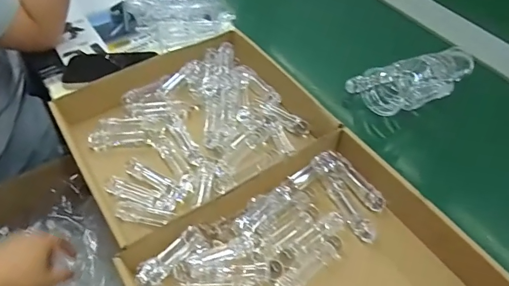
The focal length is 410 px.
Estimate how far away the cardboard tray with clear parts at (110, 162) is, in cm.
57.9
